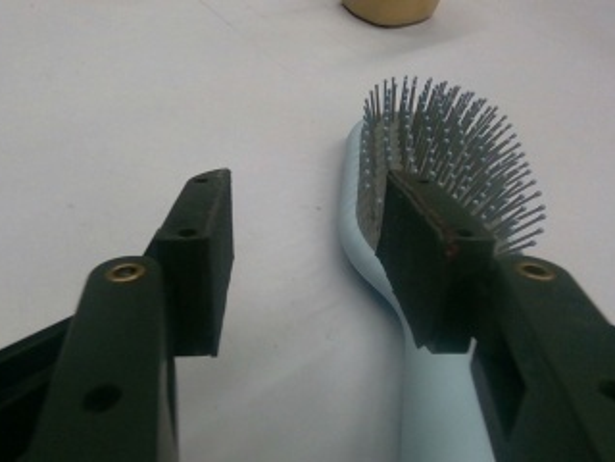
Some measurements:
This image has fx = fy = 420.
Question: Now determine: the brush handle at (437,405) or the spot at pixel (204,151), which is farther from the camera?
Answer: the spot at pixel (204,151)

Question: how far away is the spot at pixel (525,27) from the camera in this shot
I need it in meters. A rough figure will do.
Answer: 0.37 m

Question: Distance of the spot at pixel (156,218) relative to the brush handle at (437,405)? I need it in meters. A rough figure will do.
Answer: 0.12 m

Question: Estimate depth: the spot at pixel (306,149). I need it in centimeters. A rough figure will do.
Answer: 21 cm

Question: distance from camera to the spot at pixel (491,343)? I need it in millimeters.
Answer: 76 mm

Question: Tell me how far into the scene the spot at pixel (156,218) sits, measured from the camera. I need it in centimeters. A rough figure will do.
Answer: 17 cm

